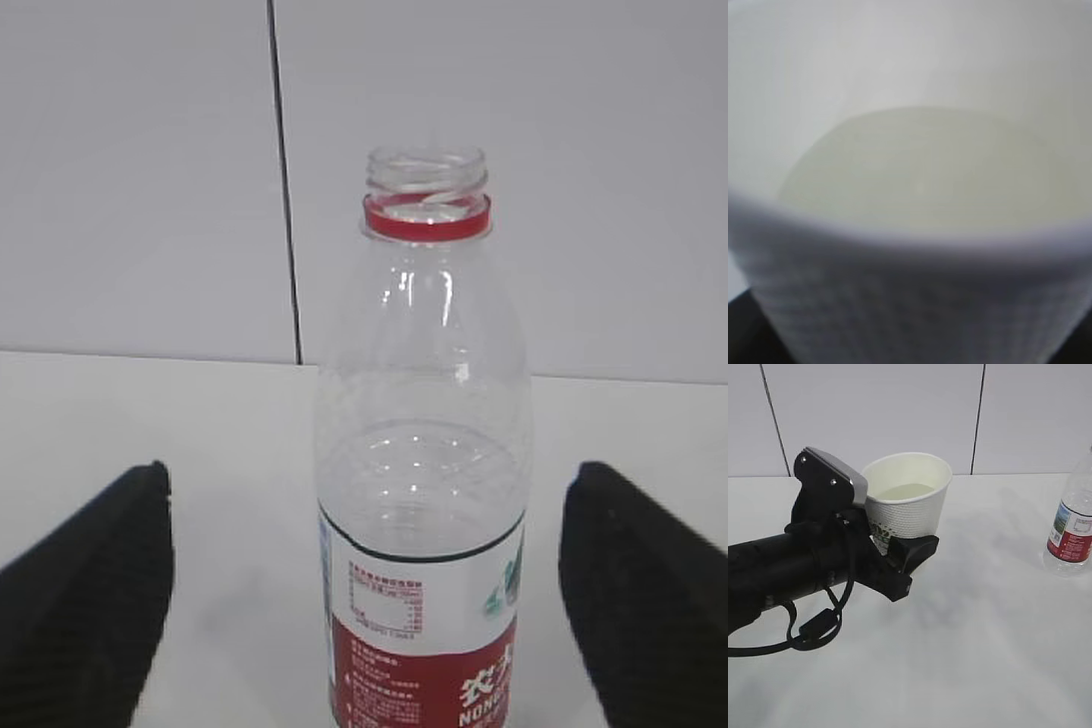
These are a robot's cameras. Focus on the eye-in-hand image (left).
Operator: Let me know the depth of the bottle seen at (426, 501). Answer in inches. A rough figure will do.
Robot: Approx. 8 inches.
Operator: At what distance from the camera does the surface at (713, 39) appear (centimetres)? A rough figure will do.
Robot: Approx. 39 centimetres.
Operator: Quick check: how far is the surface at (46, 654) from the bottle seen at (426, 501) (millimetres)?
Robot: Approx. 127 millimetres.
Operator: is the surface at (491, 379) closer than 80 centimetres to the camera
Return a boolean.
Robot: True
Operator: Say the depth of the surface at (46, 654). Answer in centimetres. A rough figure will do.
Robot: Approx. 8 centimetres.
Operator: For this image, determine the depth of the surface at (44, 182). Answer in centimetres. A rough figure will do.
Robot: Approx. 50 centimetres.
